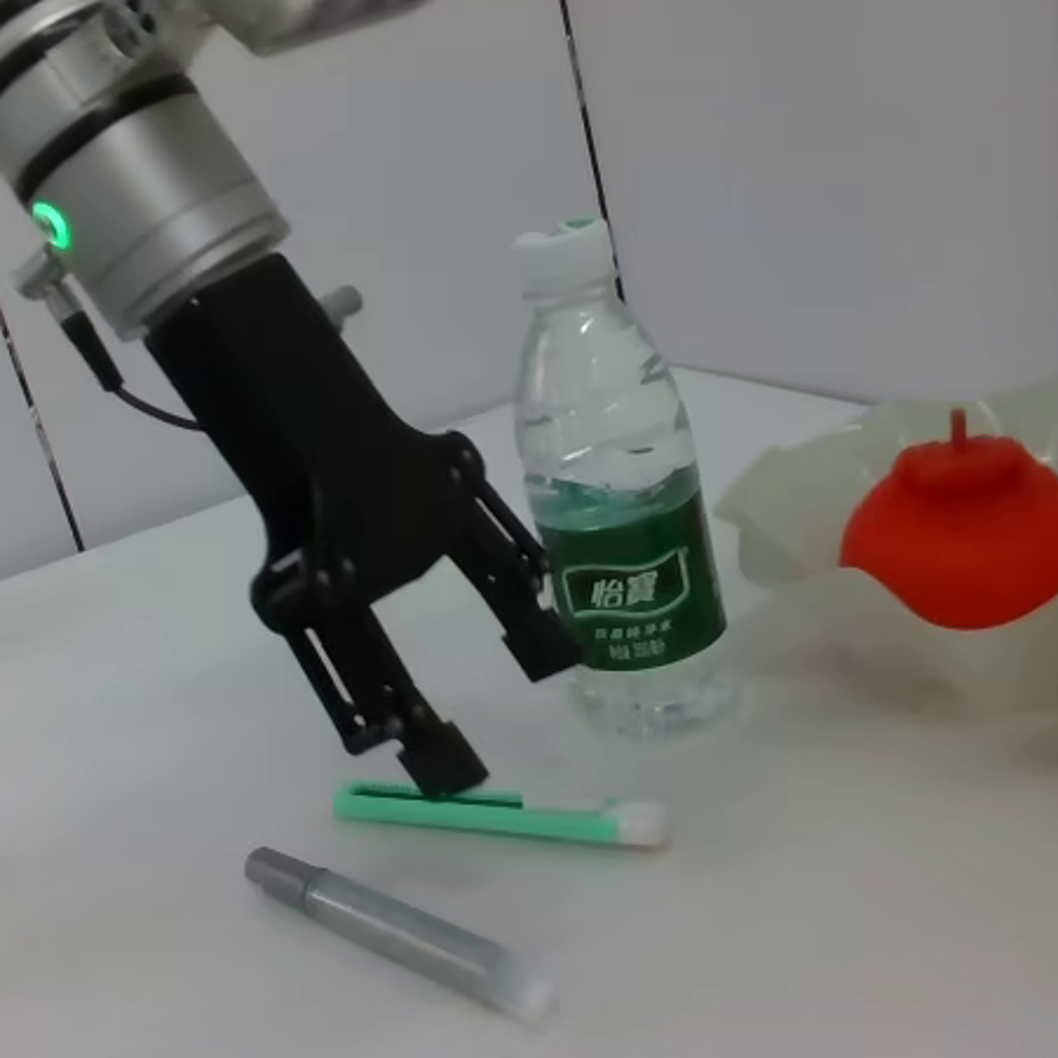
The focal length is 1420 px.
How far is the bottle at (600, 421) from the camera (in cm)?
49.3
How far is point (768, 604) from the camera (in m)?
0.585
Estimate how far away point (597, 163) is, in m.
0.989
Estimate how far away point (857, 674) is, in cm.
51.2
